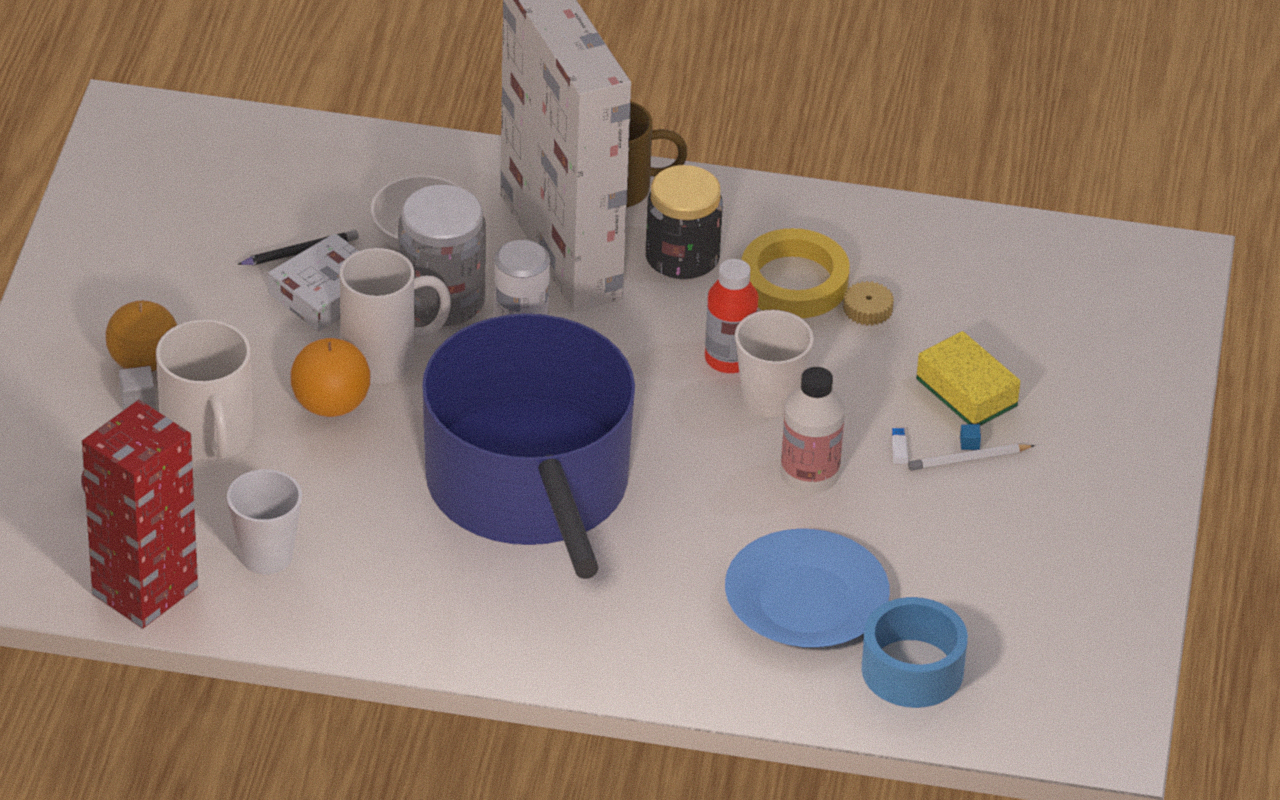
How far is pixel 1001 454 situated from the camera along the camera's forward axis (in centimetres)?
462.4

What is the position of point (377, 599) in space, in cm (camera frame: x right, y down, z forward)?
(-24.4, 18.5, 446.6)

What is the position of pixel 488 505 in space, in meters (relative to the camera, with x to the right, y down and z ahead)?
(-0.142, 0.099, 4.495)

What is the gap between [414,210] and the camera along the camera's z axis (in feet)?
15.359

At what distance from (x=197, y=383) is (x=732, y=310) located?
0.526 m

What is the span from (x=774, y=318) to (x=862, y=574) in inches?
11.82

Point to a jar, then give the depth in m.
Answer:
[445,250], 4.666 m

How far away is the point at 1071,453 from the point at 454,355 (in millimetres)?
603

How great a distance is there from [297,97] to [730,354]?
151.3 cm

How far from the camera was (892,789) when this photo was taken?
5.248 m

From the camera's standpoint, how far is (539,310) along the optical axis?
4.640 m

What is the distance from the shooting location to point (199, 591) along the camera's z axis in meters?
4.466

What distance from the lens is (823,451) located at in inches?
179.09

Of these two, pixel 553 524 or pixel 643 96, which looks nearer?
pixel 553 524

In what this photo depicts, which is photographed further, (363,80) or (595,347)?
(363,80)

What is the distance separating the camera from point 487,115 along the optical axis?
6051 mm

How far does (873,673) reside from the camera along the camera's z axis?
4384 millimetres

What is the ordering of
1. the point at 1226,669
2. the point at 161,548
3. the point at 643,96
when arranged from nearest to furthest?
the point at 161,548, the point at 1226,669, the point at 643,96

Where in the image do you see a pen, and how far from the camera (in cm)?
(293, 249), 480.0 cm
